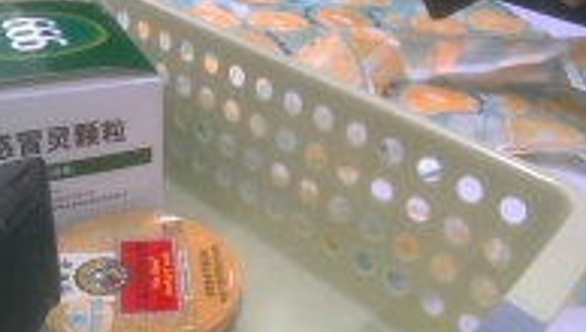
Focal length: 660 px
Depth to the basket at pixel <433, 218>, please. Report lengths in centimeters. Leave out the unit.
22.2
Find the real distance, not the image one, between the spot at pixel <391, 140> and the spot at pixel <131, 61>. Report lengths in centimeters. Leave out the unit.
9.7
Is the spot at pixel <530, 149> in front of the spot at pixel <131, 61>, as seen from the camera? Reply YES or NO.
NO
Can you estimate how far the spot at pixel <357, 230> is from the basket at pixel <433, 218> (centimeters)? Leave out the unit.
3.3
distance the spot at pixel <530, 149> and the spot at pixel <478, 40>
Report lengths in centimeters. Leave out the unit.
16.7
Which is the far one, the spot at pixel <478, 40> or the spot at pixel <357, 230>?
spot at pixel <478, 40>
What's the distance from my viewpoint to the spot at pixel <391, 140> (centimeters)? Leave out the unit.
23.0
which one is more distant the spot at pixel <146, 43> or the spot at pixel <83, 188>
spot at pixel <146, 43>
